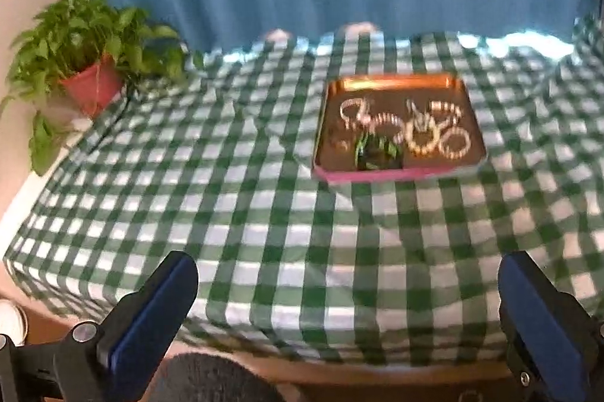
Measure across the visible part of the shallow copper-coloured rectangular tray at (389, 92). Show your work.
Actual span ≈ 26.2 cm
Opposite edges: (318, 130), (477, 123)
Span in the image = √((477 − 318)² + (130 − 123)²) = 159 px
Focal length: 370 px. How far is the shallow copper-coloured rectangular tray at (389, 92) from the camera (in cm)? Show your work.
Distance from the camera = focal length × actual span / span in the image = 370 × 26.2 / 159 = 61.0 cm
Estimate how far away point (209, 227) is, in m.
0.476
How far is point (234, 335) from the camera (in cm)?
40.3
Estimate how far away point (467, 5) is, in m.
0.712
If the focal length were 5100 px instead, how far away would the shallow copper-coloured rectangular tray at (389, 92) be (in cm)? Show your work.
Distance from the camera = focal length × actual span / span in the image = 5100 × 26.2 / 159 = 840.4 cm
